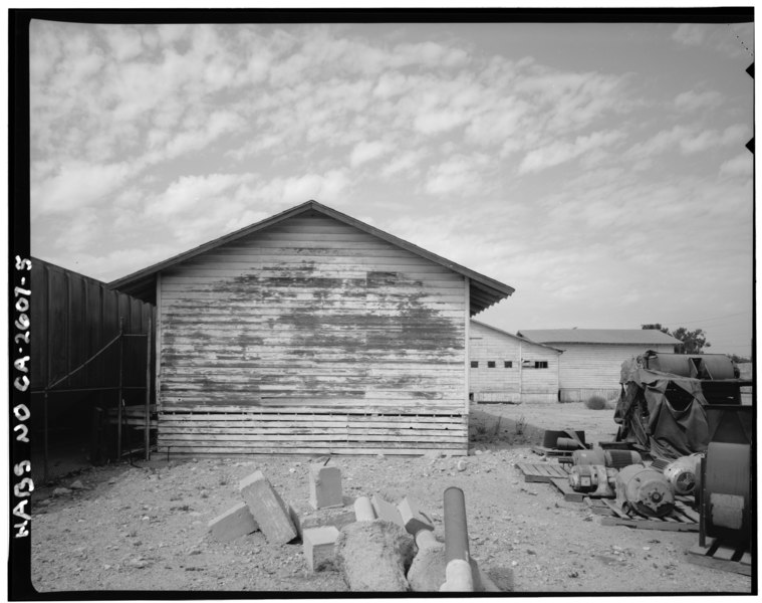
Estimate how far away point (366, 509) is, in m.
5.645
